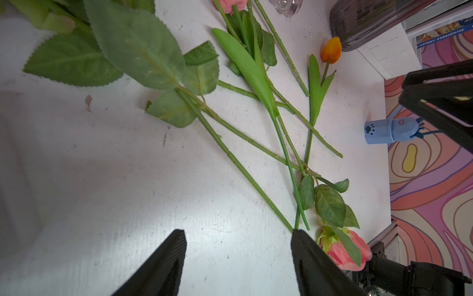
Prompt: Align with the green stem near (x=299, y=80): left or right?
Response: Right

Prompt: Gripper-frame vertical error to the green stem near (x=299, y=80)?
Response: 5.5 centimeters up

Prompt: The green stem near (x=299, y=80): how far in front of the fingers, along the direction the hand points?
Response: 22.0 centimeters

